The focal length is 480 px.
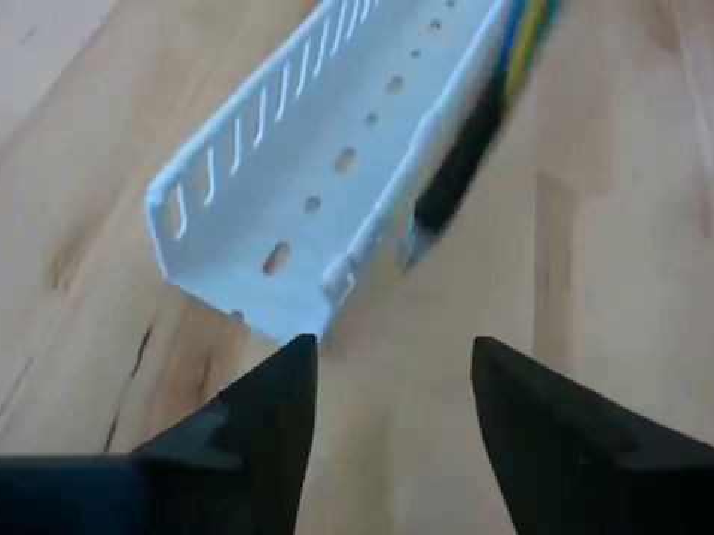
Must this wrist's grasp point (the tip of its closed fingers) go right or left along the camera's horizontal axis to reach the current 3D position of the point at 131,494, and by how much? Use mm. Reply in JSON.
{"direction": "left", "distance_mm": 25}

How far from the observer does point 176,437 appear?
6.1 centimetres

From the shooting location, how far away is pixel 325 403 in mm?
156

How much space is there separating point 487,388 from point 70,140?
0.17m

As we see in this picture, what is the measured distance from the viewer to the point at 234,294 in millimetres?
162

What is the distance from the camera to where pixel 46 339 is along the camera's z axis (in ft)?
0.48

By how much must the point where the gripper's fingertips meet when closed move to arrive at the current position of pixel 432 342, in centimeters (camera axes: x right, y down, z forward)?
(1.8, 0.7, 6.5)

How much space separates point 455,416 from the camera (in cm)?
16.5

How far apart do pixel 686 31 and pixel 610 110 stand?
4.62 inches

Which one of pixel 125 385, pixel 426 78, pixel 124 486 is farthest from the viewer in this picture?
pixel 426 78

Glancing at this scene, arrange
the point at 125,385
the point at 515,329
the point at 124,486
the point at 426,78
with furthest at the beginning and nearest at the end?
the point at 426,78, the point at 515,329, the point at 125,385, the point at 124,486

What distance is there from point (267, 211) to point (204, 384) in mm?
66

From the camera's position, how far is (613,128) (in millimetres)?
249

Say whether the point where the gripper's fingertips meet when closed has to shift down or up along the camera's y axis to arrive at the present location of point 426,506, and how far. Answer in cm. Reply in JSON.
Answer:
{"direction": "down", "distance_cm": 5.5}

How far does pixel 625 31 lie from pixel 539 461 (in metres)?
0.31

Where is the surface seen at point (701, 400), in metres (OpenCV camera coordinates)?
(0.136, 0.053, 0.189)

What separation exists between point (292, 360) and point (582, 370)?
0.14m

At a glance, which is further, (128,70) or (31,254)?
(128,70)

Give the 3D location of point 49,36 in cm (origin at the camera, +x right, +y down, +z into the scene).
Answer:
(-12.5, -9.4, 19.2)

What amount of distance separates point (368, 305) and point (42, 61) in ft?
0.52

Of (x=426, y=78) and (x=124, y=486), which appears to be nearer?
(x=124, y=486)

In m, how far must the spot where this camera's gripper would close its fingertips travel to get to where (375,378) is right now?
0.06

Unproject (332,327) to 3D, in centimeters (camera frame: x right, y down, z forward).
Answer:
(-0.9, 2.1, 16.8)

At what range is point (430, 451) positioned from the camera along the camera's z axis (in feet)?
0.52

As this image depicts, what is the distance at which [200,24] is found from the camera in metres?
0.21

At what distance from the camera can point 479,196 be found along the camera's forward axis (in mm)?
208
